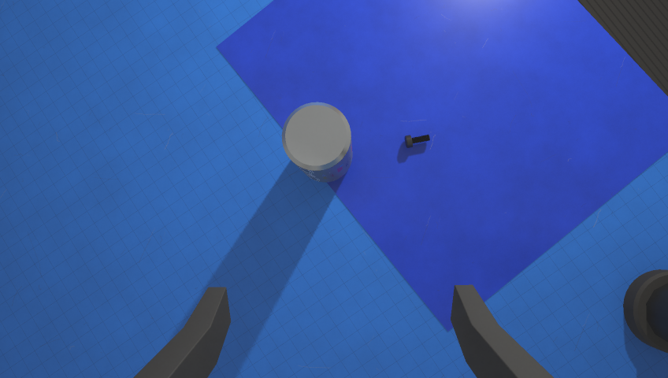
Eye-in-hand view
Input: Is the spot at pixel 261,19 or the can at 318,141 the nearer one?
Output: The can at 318,141 is closer.
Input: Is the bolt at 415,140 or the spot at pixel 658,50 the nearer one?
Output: The bolt at 415,140 is closer.
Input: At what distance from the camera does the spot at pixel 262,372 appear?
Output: I'd estimate 506 mm.
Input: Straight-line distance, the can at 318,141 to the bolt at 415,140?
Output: About 154 mm apart.
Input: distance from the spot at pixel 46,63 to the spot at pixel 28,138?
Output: Looks like 100 mm.
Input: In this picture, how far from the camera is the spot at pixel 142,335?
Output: Approximately 518 mm.
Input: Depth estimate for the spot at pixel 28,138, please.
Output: Approximately 546 mm.
